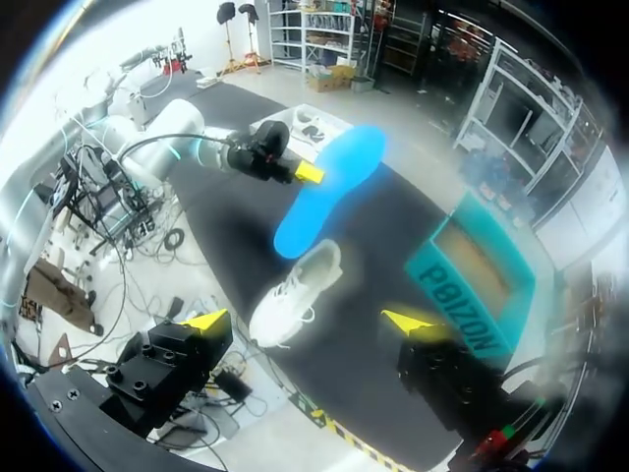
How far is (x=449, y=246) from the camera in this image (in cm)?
55.2

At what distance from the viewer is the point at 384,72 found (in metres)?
3.37

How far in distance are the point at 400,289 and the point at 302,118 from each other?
2.296 ft

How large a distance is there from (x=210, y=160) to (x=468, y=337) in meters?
0.77

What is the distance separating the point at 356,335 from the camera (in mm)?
452

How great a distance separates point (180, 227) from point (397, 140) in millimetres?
2503

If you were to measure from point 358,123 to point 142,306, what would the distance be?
2964 mm

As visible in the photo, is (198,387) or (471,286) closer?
(198,387)

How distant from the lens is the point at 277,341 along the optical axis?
0.41 metres

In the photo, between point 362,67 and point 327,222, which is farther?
point 362,67

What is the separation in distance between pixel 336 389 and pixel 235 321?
2.889ft

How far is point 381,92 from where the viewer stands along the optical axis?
9.411 feet

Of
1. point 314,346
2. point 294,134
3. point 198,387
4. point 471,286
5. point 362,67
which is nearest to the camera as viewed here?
point 198,387

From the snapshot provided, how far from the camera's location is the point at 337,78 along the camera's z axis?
2.55 m

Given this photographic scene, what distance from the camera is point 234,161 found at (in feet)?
1.12

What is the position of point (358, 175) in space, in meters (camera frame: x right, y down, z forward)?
(0.075, -0.094, 0.294)

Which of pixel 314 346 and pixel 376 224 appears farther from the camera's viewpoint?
pixel 376 224

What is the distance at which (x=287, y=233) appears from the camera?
12.62 inches

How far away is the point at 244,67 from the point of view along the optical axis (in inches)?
139.05

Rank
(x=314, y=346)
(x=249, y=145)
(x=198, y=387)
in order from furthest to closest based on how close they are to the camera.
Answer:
(x=314, y=346) → (x=249, y=145) → (x=198, y=387)

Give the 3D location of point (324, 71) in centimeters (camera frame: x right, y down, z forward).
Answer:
(25.2, -250.0, 236.0)

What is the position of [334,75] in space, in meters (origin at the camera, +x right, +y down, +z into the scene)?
(0.415, -2.538, 2.479)

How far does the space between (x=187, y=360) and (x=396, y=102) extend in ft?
12.60
